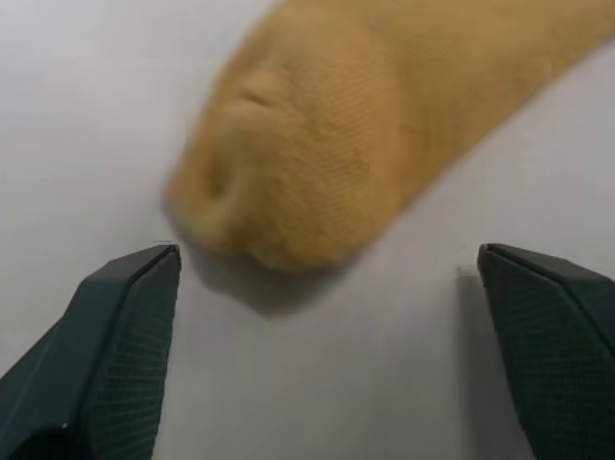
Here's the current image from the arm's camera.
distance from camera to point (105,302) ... 74 mm
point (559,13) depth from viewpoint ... 128 mm
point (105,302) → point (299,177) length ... 40 mm
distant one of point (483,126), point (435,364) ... Point (483,126)
